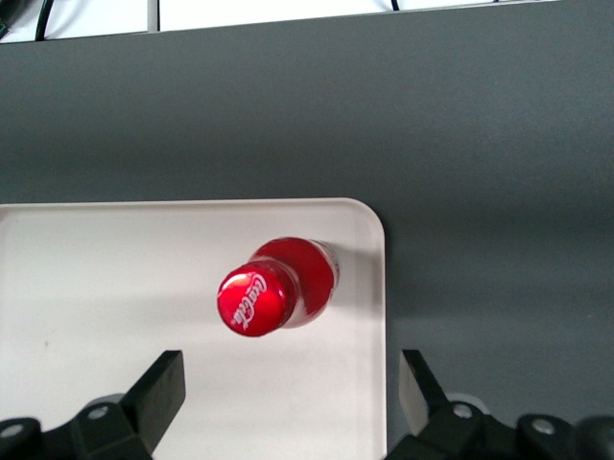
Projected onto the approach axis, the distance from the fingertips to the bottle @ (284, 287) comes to 10 mm.
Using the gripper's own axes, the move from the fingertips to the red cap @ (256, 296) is 14 mm left, 24 mm up and 7 mm forward.
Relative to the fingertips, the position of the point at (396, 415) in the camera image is lower.
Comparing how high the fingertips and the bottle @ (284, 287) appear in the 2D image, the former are lower.
